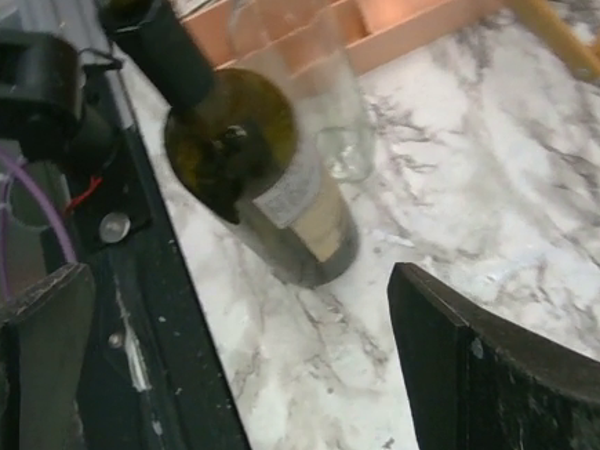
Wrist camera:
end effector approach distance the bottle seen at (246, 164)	12.3 centimetres.
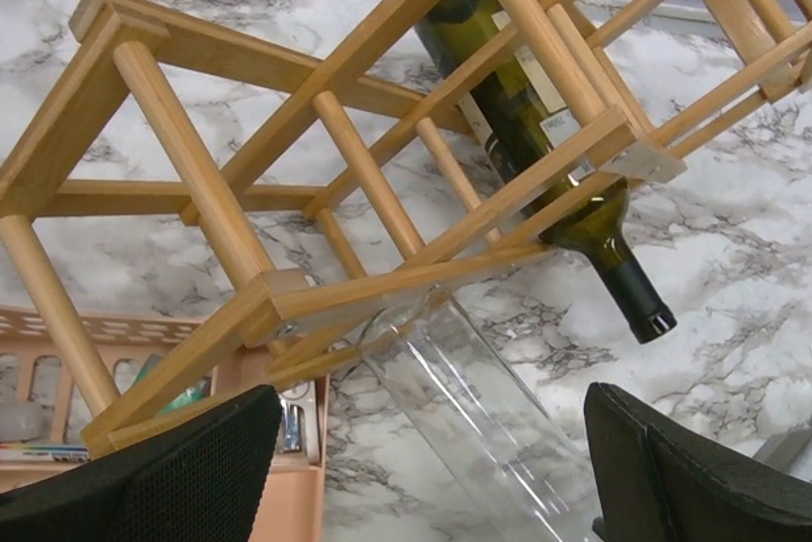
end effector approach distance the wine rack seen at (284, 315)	3.5 centimetres.
